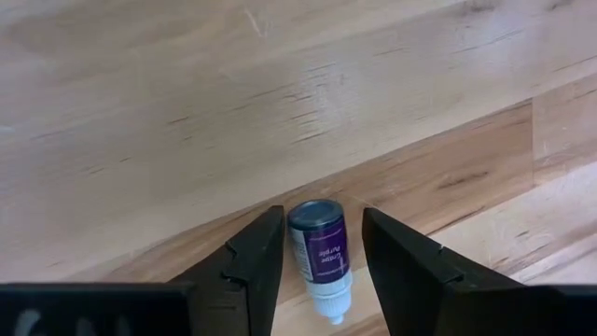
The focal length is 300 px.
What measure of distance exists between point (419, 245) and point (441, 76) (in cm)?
6.7

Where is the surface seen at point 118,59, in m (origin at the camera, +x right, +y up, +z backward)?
(-0.048, 0.030, -0.079)

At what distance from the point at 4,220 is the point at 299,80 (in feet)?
0.30

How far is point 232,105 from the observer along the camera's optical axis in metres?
0.09

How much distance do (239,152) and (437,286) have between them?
0.07m

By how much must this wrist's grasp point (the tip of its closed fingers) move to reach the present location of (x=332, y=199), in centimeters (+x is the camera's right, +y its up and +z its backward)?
(0.1, 0.9, -0.1)

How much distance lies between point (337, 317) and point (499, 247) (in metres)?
0.09

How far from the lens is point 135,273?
97 millimetres

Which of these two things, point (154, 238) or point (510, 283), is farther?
point (154, 238)

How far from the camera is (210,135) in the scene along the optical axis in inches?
3.61

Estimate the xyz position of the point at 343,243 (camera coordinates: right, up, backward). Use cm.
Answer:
(1.4, -2.4, -10.1)

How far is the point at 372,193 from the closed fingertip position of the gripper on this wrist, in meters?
0.02

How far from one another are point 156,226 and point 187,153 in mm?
26

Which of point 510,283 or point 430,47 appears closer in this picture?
point 510,283

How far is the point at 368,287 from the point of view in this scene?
129 millimetres

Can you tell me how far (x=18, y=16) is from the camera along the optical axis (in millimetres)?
71

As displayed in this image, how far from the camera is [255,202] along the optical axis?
0.10 meters

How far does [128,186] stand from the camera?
0.291 ft

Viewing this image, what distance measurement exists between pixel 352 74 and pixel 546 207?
12.5 cm

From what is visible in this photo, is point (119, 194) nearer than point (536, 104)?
Yes

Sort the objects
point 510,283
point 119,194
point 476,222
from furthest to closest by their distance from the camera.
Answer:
point 476,222, point 119,194, point 510,283

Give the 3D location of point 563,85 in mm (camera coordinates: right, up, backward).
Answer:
(112, 37, -128)

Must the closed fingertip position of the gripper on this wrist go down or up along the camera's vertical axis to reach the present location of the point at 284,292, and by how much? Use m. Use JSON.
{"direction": "down", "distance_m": 0.028}

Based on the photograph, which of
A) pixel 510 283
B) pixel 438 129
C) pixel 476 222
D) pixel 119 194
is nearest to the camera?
pixel 510 283

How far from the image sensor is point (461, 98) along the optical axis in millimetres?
114

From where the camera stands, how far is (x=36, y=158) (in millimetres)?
80

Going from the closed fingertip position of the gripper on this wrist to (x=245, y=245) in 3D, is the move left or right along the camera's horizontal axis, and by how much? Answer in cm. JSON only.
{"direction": "left", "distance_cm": 2.3}
